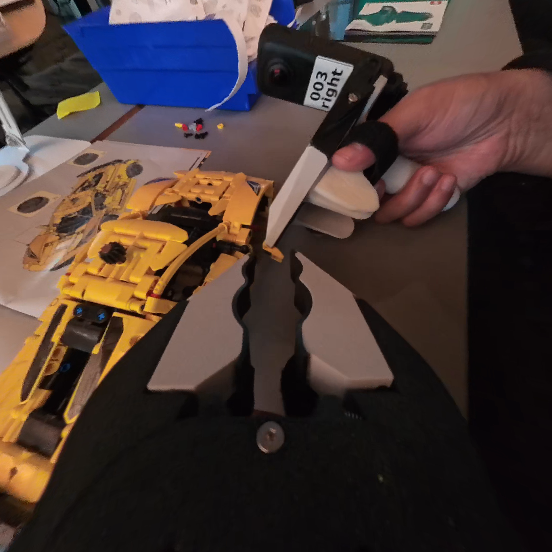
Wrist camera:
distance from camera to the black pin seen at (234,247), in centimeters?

17 cm.

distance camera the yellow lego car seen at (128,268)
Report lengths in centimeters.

14 cm.

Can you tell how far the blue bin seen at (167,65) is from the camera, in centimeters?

34 cm.

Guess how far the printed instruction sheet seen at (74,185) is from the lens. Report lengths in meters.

0.29 m.

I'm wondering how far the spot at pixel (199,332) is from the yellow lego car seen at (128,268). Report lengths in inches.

4 in.

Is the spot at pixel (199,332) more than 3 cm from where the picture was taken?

Yes.

